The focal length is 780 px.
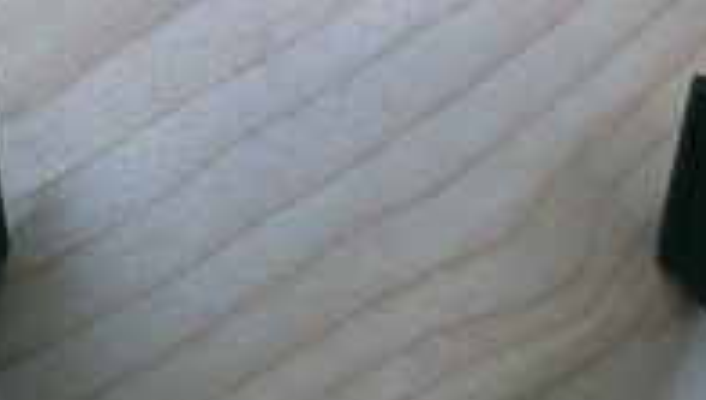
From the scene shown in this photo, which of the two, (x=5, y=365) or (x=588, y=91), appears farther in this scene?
(x=588, y=91)

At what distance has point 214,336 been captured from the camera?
0.09 metres

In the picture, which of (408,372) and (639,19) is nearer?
(408,372)

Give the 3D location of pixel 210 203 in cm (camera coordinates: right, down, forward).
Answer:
(-1.8, 0.0, 9.9)

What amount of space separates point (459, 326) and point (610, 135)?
0.03 metres

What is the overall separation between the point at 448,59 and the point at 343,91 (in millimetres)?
16

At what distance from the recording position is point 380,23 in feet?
0.36

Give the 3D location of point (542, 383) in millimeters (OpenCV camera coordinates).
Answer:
(22, 21, 96)

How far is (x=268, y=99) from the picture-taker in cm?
10.5

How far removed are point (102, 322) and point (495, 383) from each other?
0.05 meters

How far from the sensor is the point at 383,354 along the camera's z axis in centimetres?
9.5

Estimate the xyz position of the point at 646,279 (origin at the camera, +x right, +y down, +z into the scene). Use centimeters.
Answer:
(3.6, 1.0, 10.2)

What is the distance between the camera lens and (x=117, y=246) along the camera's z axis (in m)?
0.10

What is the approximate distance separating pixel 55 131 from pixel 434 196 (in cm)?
5.1

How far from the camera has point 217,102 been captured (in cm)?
10.4

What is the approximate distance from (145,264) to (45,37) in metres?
0.04

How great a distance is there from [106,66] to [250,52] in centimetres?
2.0

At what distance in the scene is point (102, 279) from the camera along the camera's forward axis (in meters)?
0.09

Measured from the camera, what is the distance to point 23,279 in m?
0.09

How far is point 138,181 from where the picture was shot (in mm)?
99
